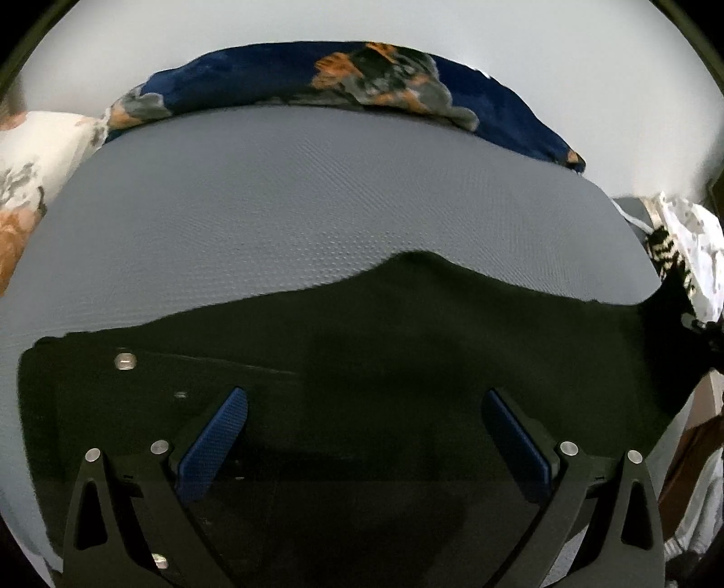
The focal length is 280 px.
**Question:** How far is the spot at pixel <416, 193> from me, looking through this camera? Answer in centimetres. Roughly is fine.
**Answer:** About 26 centimetres

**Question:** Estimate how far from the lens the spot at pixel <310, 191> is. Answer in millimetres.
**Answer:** About 233 millimetres

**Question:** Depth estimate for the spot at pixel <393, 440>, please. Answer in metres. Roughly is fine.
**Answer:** About 0.13 metres

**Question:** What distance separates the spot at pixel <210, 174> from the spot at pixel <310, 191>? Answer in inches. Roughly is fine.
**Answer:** About 4 inches

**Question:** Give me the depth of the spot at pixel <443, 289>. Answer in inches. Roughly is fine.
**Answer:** About 7 inches

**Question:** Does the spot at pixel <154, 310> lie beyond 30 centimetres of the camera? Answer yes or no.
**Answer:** No

